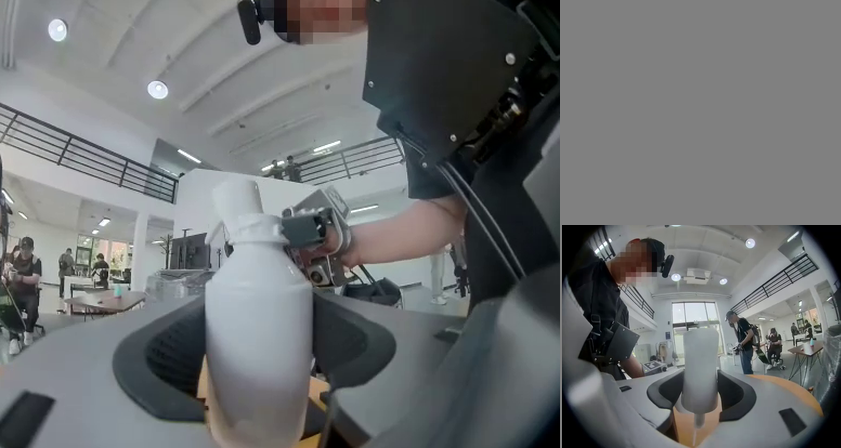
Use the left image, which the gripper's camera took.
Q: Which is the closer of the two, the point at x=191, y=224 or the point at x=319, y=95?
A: The point at x=191, y=224.
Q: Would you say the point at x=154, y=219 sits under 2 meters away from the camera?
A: No.
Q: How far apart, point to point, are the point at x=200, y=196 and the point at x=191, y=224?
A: 0.95 meters.
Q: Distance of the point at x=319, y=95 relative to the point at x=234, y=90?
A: 3.63 meters.
